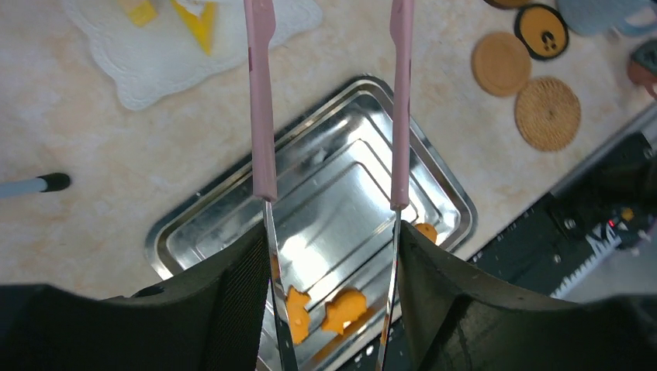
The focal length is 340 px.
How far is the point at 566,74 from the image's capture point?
18.90 inches

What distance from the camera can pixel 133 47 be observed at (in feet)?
1.225

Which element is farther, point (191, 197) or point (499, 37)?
point (499, 37)

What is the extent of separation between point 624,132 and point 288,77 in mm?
498

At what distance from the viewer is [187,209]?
38.0 cm

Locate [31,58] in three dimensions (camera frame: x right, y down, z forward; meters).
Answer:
(-0.321, -0.137, 0.363)

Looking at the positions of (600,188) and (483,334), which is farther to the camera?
(600,188)

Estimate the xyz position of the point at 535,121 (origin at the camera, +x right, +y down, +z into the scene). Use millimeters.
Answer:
(292, -90, 465)

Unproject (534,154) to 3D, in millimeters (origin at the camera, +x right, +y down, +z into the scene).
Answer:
(292, -44, 468)

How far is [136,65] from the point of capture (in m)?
0.372

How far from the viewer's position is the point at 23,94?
0.361m

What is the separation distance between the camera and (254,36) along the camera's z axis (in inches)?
5.41

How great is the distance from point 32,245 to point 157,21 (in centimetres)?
27.9

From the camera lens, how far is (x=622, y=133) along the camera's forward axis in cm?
48.8

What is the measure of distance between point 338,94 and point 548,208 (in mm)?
338

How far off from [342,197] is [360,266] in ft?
0.298

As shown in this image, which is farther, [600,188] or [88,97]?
[600,188]

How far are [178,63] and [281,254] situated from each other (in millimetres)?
249

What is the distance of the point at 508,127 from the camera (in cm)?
46.2

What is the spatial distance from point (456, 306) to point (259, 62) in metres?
0.116

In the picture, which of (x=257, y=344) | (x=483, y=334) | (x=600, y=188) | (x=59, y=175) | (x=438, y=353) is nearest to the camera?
(x=483, y=334)

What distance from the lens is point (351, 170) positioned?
1.382 ft

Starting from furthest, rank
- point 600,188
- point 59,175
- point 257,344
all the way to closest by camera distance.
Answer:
point 600,188 → point 59,175 → point 257,344
